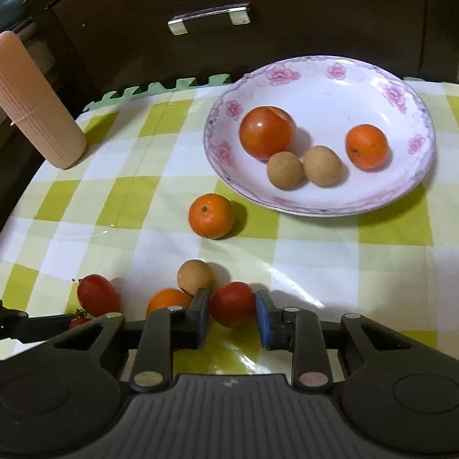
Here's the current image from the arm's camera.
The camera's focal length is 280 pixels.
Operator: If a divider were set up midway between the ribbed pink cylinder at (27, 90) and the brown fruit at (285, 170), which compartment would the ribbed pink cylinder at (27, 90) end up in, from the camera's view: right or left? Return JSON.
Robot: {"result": "left"}
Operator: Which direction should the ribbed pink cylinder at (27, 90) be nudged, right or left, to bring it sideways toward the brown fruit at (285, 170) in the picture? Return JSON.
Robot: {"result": "right"}
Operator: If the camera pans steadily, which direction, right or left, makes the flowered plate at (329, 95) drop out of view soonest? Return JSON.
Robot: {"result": "left"}
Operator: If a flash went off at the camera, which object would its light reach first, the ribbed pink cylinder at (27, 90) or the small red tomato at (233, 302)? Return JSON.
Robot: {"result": "the small red tomato"}
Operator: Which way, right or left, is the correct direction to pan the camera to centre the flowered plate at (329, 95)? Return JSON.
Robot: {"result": "right"}
